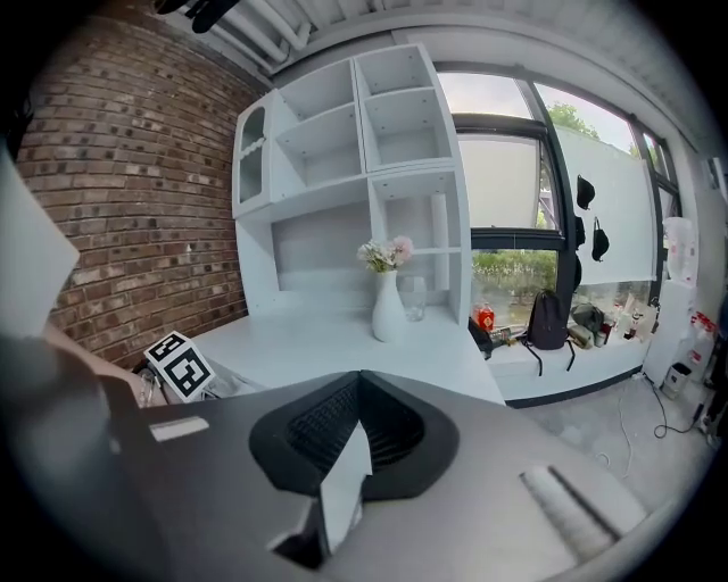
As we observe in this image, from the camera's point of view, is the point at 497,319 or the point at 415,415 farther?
the point at 497,319

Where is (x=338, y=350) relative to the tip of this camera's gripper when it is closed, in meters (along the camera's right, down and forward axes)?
(-0.059, 0.122, 0.351)

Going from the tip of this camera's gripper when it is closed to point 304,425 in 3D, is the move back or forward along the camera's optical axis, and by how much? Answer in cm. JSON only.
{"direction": "back", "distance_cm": 4.7}

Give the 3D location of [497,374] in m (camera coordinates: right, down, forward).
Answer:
(0.784, 0.503, 0.777)

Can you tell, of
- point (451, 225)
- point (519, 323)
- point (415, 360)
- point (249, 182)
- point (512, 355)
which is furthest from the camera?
point (519, 323)

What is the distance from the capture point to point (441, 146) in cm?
49.1

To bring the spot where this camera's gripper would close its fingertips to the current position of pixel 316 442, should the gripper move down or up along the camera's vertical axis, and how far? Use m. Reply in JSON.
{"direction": "down", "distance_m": 0.023}

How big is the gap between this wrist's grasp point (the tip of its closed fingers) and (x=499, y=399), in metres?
0.305

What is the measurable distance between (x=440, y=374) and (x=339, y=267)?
29.21 inches

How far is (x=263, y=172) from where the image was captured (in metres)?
0.593

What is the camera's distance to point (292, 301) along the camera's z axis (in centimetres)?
96.7

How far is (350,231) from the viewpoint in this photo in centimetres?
87.0

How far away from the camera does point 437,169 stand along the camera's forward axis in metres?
0.424

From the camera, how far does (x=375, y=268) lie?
0.441 meters

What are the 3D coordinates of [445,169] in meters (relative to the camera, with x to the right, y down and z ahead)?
(0.244, -0.347, 0.417)

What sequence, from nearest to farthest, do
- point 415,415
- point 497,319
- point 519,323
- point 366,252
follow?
point 415,415
point 366,252
point 519,323
point 497,319

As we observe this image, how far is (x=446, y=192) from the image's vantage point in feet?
1.846

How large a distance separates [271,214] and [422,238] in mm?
757

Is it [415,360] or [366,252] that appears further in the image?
[366,252]

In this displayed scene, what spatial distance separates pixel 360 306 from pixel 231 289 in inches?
28.76

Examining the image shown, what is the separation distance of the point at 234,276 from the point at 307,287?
435mm

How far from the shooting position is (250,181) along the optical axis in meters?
0.641

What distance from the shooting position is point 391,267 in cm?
43.3

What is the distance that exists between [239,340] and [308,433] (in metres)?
0.645

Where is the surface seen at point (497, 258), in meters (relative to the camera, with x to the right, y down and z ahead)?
(1.002, -0.217, 1.067)

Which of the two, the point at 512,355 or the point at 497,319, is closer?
the point at 512,355

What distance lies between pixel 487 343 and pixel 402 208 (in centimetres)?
93.7
